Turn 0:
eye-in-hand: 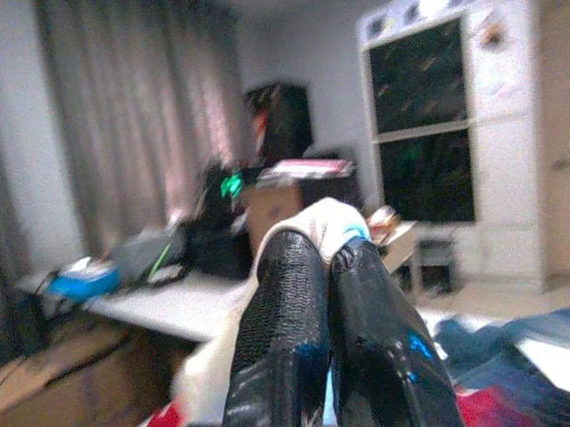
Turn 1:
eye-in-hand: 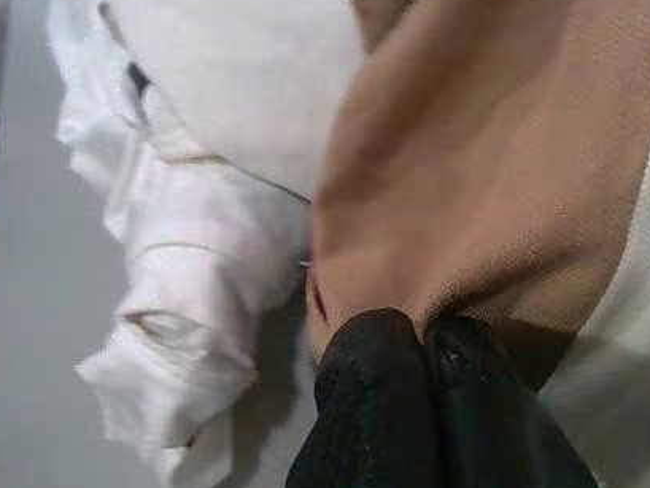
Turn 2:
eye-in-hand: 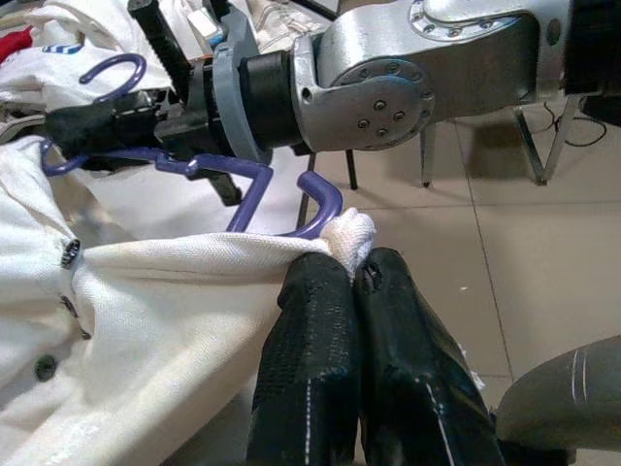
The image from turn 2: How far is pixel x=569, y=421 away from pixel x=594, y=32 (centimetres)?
I get 40.1cm.
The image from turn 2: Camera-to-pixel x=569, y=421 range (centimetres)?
I'd say 40.2cm.
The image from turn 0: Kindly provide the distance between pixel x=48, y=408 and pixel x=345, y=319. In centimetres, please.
117.4cm or so.
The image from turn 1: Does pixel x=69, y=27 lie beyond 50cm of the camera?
No.
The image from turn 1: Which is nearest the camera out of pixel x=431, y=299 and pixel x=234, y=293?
Pixel x=431, y=299 is closer to the camera.
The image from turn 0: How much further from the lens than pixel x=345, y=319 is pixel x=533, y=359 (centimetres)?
44.5cm, approximately.
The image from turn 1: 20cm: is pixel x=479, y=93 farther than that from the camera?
No.
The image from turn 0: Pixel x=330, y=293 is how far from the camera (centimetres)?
Somewhere near 7.5cm.
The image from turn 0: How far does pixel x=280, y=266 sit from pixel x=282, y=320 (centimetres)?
1.4cm
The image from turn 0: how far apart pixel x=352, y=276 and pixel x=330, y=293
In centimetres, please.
About 0.6cm apart.
